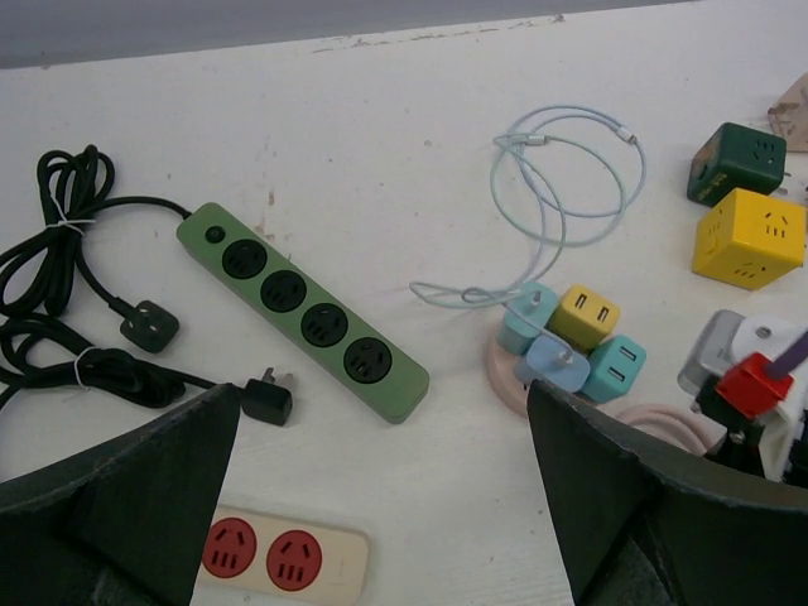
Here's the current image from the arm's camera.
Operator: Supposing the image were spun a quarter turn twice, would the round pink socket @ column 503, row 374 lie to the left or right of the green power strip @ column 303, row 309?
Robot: left
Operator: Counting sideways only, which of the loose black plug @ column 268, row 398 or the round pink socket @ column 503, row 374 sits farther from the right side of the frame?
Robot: the loose black plug
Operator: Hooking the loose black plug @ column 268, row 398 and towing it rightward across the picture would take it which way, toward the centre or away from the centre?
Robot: toward the centre
